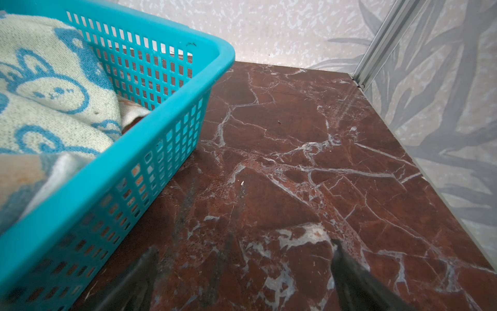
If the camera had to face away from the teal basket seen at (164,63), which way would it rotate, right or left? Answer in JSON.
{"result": "right"}
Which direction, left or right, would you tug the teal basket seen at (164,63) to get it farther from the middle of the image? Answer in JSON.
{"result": "left"}
